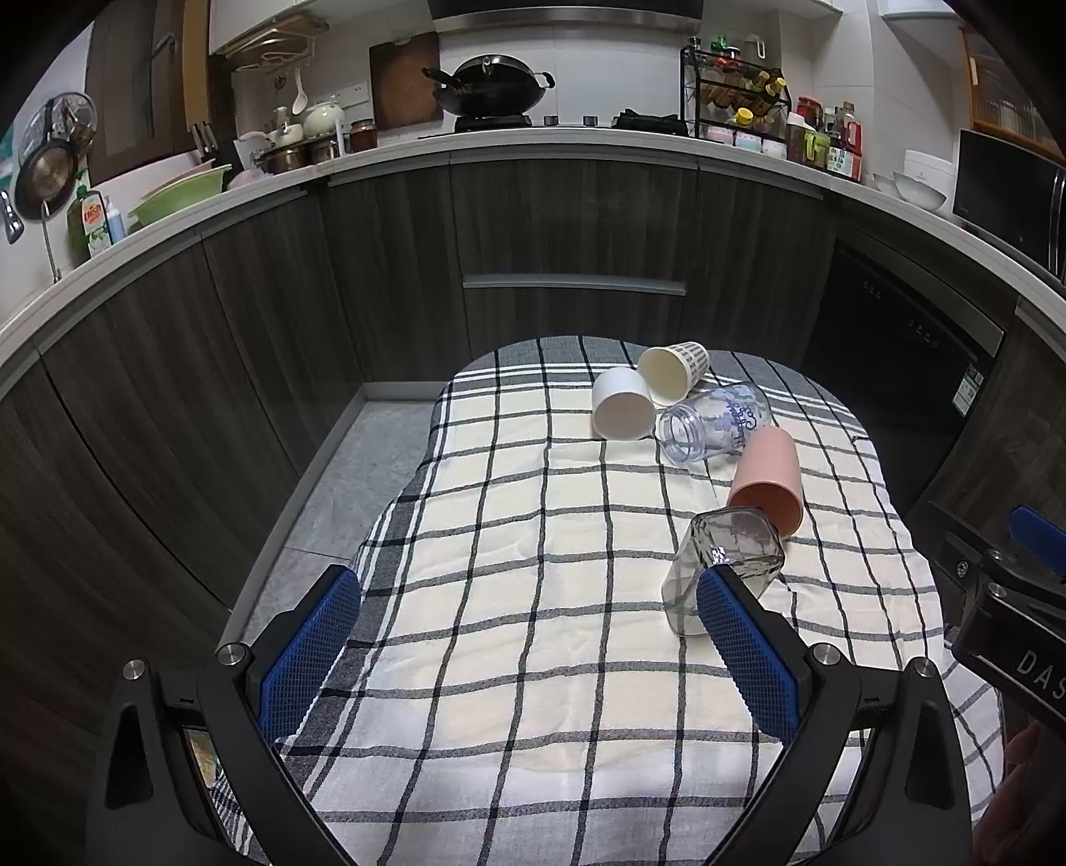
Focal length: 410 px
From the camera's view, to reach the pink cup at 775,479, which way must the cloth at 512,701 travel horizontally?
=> right
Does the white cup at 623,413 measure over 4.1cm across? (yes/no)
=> Yes.
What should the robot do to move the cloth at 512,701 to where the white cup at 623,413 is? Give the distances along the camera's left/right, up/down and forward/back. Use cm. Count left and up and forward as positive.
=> [-11.0, 21.4, 17.0]
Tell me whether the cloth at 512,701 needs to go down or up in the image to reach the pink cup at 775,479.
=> up
